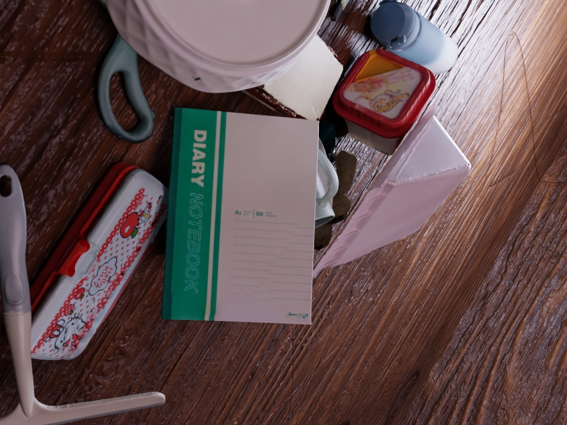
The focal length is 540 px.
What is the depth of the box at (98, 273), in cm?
52.0
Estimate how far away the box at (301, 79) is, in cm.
57.7
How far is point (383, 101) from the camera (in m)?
0.721
